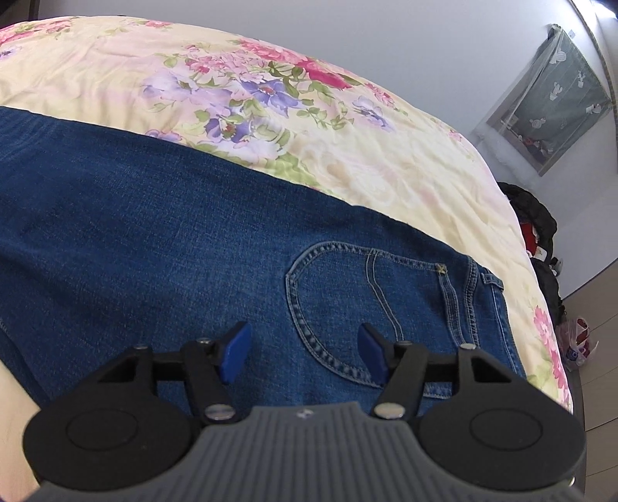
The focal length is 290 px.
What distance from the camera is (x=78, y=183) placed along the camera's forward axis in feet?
0.59

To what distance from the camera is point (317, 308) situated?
216 millimetres

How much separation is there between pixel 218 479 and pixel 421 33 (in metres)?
1.86

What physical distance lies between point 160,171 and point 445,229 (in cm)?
35.1

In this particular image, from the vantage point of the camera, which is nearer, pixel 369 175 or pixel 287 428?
pixel 287 428

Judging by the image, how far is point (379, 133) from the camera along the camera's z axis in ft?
1.42

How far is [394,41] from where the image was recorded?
4.055 ft

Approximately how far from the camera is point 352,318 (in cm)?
21.6

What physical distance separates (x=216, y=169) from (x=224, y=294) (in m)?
0.11

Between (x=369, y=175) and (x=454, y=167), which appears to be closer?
(x=369, y=175)

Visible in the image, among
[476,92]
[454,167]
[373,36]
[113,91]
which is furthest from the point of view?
[476,92]

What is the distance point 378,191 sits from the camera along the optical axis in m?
0.34

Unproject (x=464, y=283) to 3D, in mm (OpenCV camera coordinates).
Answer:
(163, 25, 267)

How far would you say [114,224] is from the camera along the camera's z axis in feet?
0.60

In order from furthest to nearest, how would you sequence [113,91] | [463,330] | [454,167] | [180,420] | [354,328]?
[454,167] > [113,91] > [463,330] > [354,328] > [180,420]

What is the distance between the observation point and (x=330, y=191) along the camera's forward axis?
30.9 cm

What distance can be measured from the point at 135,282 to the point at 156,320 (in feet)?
0.10

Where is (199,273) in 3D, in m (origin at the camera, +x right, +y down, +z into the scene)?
(-0.075, 0.010, 0.194)

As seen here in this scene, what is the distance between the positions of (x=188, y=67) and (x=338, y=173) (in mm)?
301

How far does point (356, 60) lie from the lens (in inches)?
53.36

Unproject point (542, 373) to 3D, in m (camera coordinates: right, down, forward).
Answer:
(0.318, 0.154, 0.269)

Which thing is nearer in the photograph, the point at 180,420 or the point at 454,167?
the point at 180,420

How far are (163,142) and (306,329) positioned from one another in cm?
20.7
